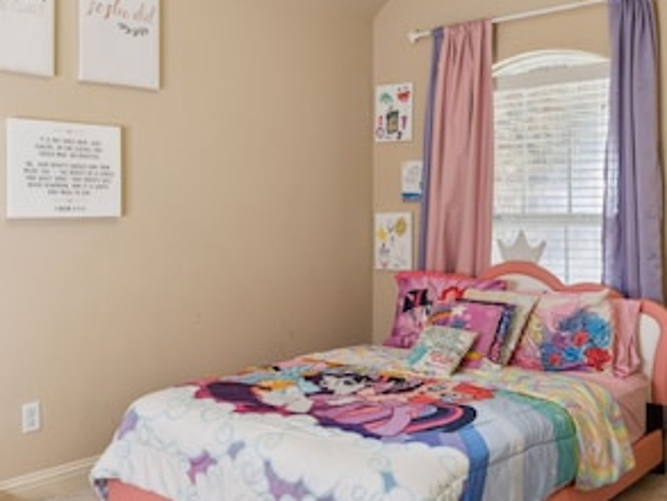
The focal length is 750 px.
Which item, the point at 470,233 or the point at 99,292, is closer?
the point at 99,292

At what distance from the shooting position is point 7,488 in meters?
3.11

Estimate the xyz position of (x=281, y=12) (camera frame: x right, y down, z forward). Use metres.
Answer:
(-0.30, -1.35, 4.15)

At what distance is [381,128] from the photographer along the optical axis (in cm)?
473

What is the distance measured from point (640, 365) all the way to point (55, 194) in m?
2.78

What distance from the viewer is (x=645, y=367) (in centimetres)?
359

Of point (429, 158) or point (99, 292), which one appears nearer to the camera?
point (99, 292)

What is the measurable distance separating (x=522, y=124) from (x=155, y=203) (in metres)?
2.06

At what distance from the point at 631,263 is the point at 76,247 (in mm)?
2644

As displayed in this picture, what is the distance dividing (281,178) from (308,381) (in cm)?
143

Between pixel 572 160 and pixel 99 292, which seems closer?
pixel 99 292

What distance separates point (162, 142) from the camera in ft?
11.8

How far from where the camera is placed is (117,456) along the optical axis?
9.49 feet

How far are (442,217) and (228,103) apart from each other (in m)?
1.39

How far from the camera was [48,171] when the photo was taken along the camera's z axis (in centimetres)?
315

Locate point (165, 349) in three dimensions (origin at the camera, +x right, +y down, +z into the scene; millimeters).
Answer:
(-830, 482, 3663)

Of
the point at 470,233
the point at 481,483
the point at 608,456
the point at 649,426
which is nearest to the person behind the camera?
the point at 481,483

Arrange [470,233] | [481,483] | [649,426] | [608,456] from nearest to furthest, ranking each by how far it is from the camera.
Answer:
[481,483] → [608,456] → [649,426] → [470,233]

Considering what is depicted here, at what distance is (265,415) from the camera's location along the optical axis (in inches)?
106

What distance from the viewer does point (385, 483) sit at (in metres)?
2.16

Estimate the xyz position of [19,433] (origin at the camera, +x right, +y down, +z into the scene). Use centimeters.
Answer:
(-133, 77, 314)

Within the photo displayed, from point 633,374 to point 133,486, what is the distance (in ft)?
7.47

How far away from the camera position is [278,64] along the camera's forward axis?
4161mm
